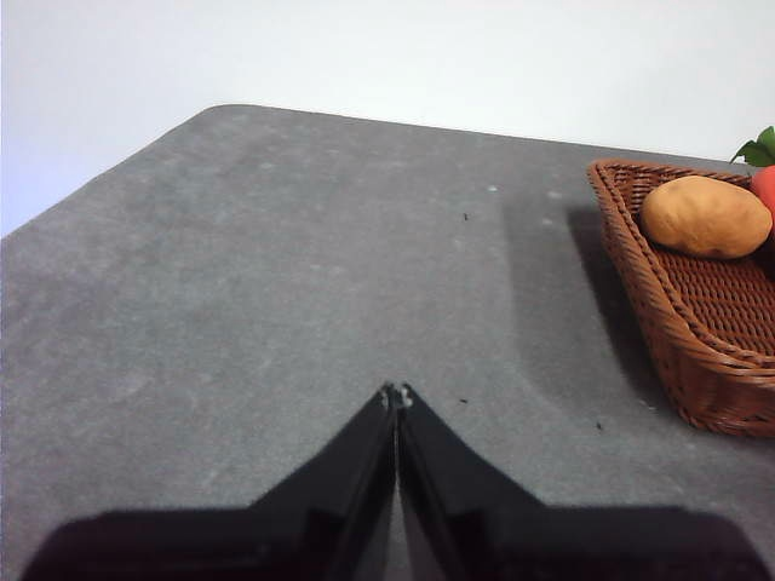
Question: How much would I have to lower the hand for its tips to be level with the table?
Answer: 11.9 centimetres

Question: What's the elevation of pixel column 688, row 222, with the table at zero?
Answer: 4.7 centimetres

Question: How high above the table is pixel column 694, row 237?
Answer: 3.6 centimetres

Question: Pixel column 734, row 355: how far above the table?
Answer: 6.2 centimetres

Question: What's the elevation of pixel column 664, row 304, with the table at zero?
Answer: 6.0 centimetres

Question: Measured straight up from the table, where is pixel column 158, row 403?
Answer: 0.0 centimetres

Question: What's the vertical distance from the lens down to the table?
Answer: 21.0 centimetres

